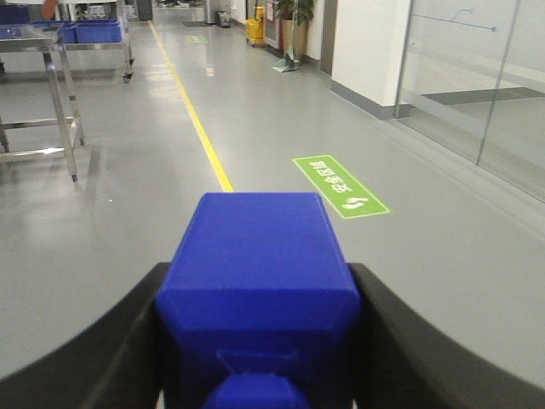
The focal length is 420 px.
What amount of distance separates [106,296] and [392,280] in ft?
3.541

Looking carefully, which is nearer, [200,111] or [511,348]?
[511,348]

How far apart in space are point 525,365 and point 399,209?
0.952m

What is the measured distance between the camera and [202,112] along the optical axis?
3.450m

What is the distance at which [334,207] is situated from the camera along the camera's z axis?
6.993 ft

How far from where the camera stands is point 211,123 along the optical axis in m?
3.217

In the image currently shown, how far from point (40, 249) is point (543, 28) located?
8.554ft

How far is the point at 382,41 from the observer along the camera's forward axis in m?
3.206

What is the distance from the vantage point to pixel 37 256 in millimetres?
1729

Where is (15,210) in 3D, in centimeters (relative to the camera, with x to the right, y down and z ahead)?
(-119.2, 11.7, 204.3)

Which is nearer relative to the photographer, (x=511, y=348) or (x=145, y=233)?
(x=511, y=348)

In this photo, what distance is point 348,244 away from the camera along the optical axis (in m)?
1.848

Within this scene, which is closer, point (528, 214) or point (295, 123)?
point (528, 214)

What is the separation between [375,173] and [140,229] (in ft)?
4.560

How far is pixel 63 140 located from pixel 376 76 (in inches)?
92.07

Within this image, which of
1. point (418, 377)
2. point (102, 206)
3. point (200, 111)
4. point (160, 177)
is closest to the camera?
point (418, 377)

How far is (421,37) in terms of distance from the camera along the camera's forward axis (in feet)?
9.806

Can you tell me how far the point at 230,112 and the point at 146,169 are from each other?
3.896 ft

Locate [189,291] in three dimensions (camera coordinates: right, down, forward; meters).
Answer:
(-0.016, 0.023, 0.093)

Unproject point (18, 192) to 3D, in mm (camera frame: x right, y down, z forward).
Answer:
(-1273, 34, 2205)

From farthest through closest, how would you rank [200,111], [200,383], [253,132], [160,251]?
[200,111] > [253,132] > [160,251] > [200,383]

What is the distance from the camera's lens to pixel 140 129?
309.4 cm

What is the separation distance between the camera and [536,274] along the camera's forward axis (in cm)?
171.2
